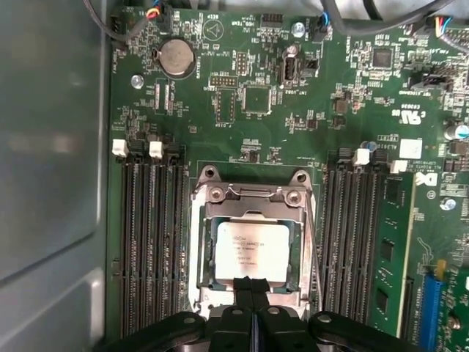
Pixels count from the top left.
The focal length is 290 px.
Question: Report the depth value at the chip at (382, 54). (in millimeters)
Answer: 176 mm

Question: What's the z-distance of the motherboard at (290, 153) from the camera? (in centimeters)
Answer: 18.1 cm

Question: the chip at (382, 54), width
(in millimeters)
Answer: 12 mm

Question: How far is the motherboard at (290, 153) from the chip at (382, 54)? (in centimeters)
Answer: 8.3 cm

